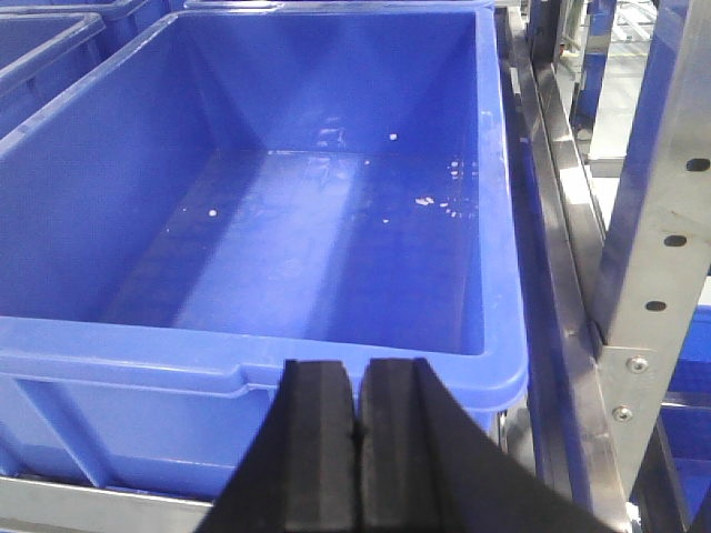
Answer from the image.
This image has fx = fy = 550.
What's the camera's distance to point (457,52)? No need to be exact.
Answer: About 57 centimetres from the camera.
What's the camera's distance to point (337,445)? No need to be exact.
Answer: About 9 centimetres from the camera.
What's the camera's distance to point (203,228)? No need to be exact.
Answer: About 58 centimetres from the camera.
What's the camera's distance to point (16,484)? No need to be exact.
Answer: About 36 centimetres from the camera.
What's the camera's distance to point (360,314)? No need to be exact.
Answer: About 47 centimetres from the camera.
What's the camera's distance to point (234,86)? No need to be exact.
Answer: About 64 centimetres from the camera.
